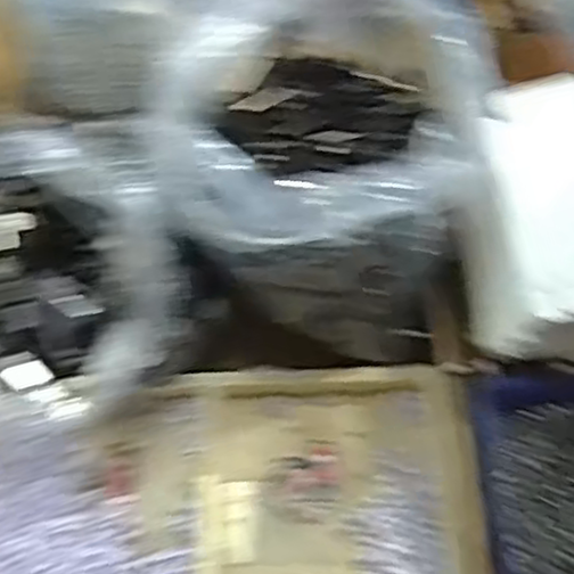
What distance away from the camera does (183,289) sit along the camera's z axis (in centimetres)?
57.6

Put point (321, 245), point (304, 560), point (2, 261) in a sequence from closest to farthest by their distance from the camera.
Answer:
point (321, 245) < point (304, 560) < point (2, 261)

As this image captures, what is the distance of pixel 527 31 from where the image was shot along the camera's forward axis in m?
0.61

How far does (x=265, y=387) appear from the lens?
0.60 meters

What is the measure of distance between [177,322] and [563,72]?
1.078ft

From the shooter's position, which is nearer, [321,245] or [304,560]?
[321,245]

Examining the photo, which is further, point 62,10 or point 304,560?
point 62,10

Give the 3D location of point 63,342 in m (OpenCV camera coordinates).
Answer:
(-0.161, 0.039, 0.613)

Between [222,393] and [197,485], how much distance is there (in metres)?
0.06

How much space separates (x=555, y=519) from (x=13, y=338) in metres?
0.38

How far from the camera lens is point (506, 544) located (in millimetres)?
524

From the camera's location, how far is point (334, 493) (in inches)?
23.00

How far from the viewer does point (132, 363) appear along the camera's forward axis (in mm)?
574

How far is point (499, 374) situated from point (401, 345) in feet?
0.23

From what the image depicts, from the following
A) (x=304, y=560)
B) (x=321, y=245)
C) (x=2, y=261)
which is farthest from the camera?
(x=2, y=261)

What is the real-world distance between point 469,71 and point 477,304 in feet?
0.53

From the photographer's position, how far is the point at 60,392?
1.933 feet

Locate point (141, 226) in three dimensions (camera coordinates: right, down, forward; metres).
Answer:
(-0.097, -0.041, 0.563)

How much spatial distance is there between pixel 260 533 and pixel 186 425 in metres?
0.09

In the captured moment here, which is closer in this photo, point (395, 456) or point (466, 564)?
point (466, 564)

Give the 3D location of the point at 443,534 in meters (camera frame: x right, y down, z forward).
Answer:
(0.102, 0.161, 0.551)

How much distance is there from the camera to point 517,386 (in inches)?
22.32

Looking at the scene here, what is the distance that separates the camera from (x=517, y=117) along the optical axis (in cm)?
57.5
